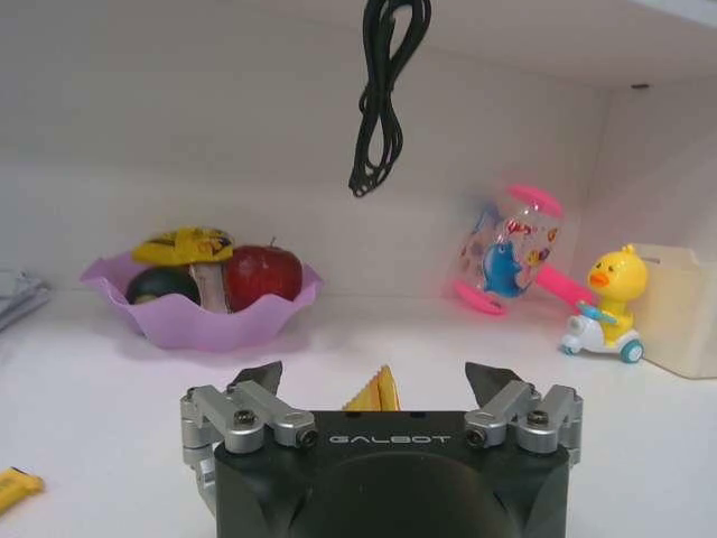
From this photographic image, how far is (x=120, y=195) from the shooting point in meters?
0.479

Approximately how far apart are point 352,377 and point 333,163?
283mm

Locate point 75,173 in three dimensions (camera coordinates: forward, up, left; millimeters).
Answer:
(460, 105, 295)

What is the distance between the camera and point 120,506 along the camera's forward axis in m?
0.209

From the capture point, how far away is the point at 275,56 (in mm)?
488

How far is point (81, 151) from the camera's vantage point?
45.6cm

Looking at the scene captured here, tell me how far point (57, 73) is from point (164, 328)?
29.2 centimetres

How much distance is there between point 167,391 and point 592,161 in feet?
2.153

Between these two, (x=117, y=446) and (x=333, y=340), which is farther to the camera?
(x=333, y=340)

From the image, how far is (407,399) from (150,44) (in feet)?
1.421

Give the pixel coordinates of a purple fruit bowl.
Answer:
(203, 308)

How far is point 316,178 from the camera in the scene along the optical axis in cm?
53.9

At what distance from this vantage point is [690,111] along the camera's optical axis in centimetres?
54.0

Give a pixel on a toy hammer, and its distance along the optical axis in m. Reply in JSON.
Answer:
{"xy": [510, 252], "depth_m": 0.545}

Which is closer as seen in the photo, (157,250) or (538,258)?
(157,250)

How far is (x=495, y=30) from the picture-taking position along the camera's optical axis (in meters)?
0.452

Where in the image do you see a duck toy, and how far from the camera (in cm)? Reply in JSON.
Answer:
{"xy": [611, 304], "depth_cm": 46.6}

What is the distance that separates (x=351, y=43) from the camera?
0.509 metres

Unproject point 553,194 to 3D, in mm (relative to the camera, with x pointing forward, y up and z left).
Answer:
(655, 116, -299)

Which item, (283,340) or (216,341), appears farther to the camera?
(283,340)
